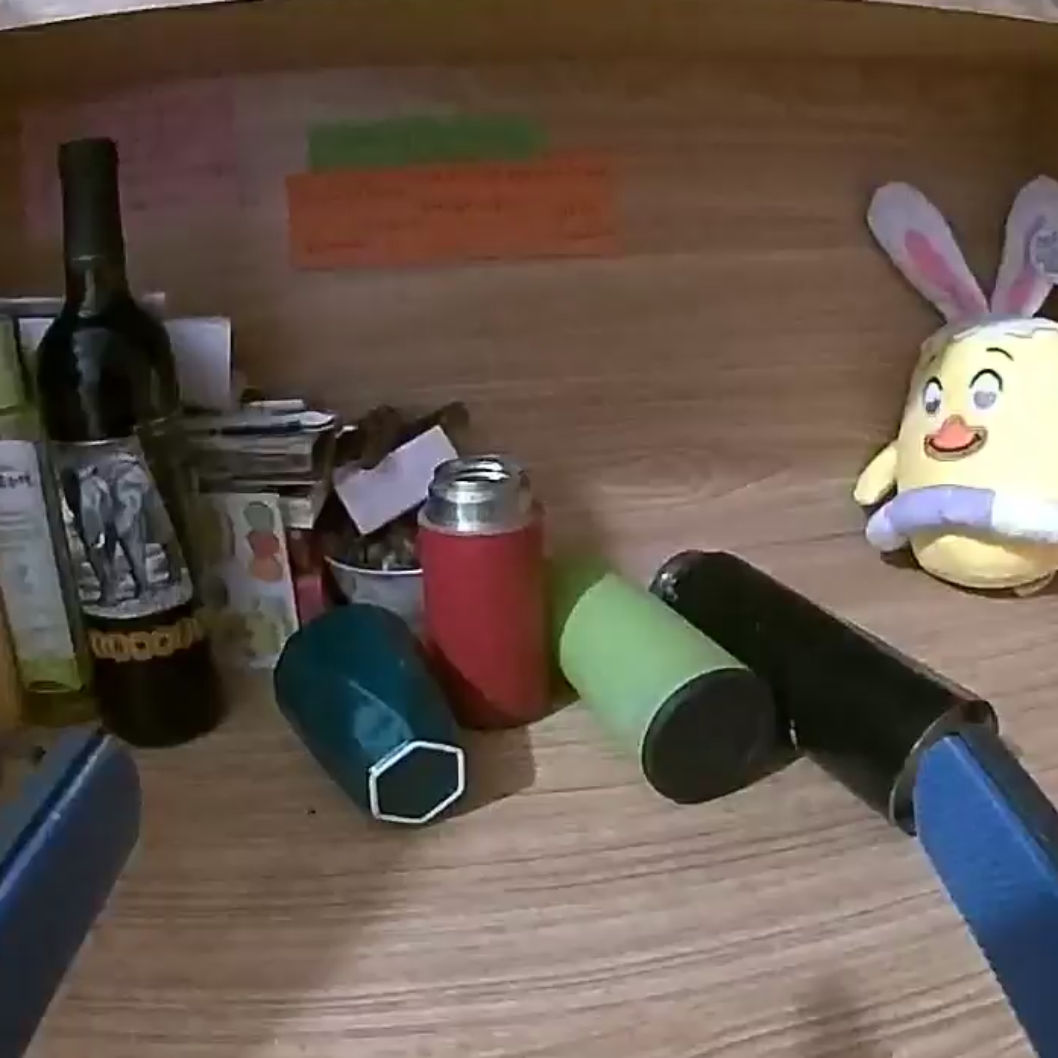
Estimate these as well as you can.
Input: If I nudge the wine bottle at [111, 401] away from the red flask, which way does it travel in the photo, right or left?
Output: left
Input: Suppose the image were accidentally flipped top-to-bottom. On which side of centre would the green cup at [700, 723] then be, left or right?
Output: right
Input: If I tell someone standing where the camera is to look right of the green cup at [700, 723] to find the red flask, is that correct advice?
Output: no
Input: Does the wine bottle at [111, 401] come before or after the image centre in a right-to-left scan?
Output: after
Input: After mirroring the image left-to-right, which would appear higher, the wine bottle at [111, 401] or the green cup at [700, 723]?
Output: the wine bottle
